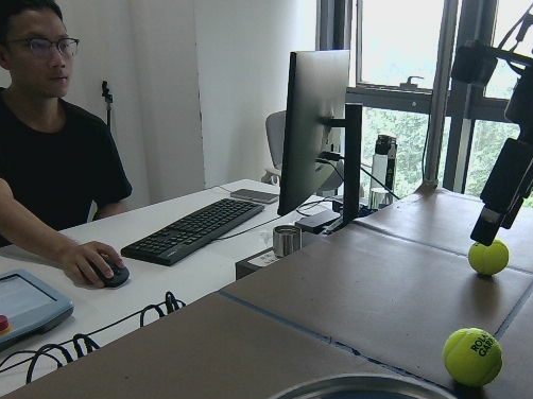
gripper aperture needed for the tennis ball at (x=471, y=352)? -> 6.5 centimetres.
